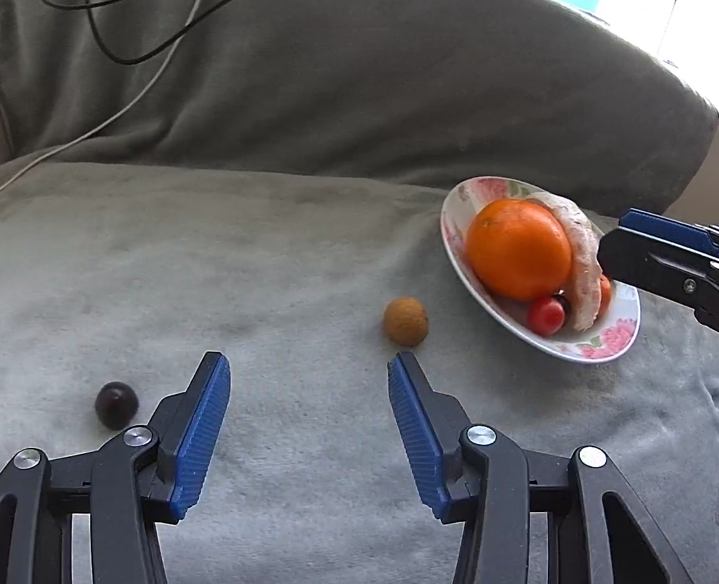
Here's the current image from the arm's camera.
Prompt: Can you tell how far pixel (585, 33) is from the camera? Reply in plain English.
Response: The depth of pixel (585, 33) is 0.250 m.

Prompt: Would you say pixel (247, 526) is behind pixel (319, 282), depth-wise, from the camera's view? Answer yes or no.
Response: No

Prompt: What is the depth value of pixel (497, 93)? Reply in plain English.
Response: The scene depth at pixel (497, 93) is 0.295 m.

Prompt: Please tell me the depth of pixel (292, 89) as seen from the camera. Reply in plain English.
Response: Measured from the camera, pixel (292, 89) is 0.275 m away.

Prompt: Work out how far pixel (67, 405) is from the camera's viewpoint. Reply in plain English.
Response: From where the picture was taken, pixel (67, 405) is about 0.149 m away.

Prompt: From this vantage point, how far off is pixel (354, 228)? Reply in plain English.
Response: Measured from the camera, pixel (354, 228) is 0.272 m away.

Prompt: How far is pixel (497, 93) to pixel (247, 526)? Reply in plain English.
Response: Measured point to point, pixel (497, 93) and pixel (247, 526) are 0.354 m apart.

